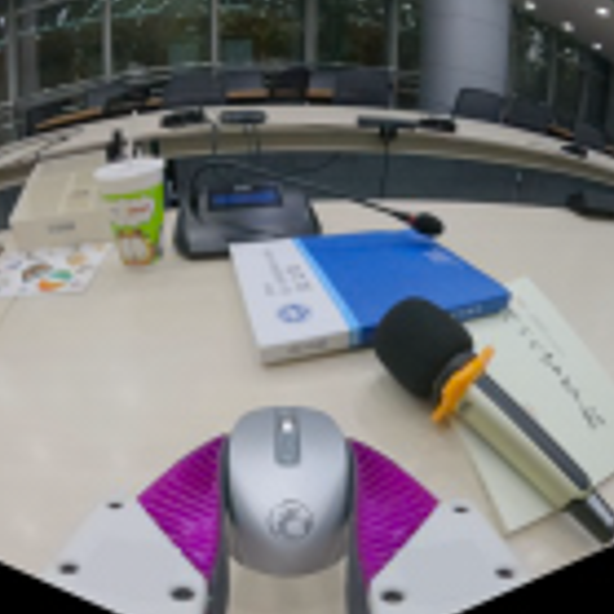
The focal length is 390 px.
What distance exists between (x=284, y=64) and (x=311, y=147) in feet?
12.835

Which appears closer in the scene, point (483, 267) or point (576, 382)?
point (576, 382)

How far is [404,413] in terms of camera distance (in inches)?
12.16

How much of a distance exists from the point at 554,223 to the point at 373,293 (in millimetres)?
643

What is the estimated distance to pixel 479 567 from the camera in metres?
0.070

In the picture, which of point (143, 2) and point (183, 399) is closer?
point (183, 399)

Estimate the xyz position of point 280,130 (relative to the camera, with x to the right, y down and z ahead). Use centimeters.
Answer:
(-10.4, -73.2, 148.6)

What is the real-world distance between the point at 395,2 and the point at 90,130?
4974 mm

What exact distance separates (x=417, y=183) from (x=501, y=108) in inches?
44.80

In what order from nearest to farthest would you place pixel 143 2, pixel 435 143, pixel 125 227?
pixel 125 227, pixel 435 143, pixel 143 2

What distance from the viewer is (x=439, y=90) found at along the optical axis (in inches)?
133.22

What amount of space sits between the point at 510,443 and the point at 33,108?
5191 millimetres

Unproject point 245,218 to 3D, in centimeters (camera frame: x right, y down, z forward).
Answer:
(-8.6, -12.4, 52.7)

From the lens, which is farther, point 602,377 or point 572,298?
point 572,298

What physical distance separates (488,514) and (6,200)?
8.455 feet

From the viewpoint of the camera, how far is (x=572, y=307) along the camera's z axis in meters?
0.457

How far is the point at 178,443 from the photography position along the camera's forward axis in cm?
27.1

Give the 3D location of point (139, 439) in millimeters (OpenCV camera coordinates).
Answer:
(-130, 104, 270)

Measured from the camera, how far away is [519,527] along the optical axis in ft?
0.677

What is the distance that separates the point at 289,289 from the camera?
1.343ft

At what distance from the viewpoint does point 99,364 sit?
33.3 cm

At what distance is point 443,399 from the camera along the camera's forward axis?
272mm

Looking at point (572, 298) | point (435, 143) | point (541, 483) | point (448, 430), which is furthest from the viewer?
point (435, 143)
